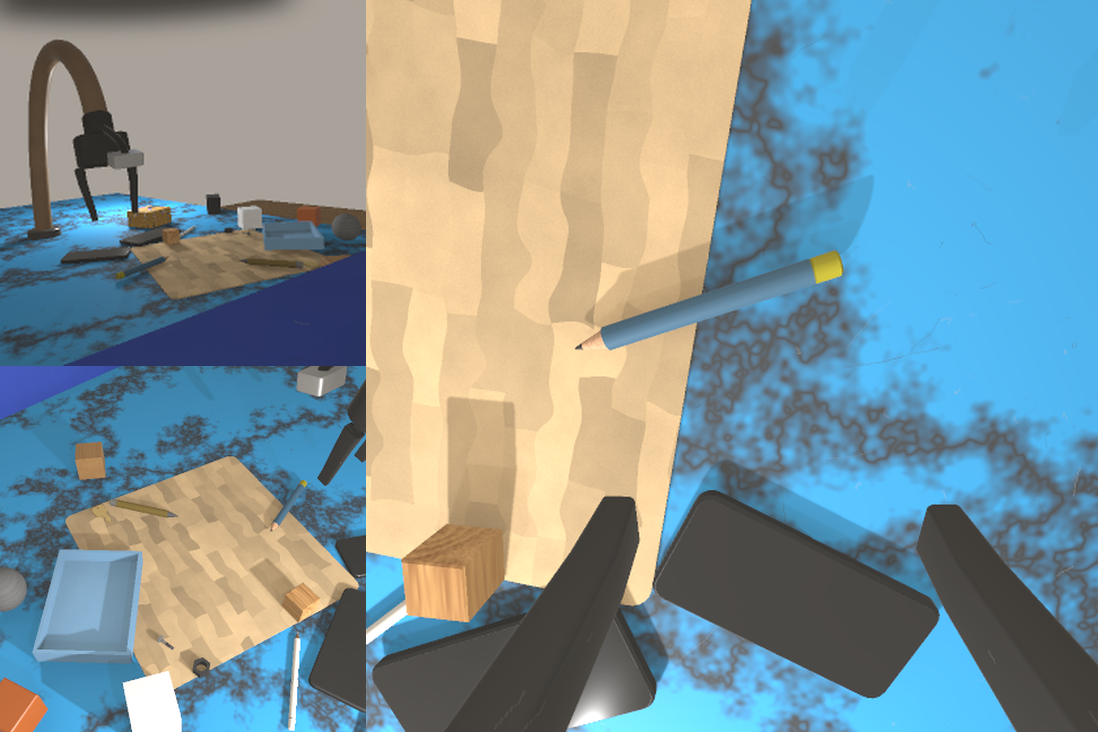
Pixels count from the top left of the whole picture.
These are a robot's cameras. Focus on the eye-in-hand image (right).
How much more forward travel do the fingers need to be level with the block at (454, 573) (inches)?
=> ~2in
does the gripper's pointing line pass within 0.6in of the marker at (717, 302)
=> no
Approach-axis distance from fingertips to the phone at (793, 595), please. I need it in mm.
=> ~65mm
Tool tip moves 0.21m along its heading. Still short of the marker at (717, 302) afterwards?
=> no
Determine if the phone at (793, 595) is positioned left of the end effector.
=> no
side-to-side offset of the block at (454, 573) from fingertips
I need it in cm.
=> left: 14cm
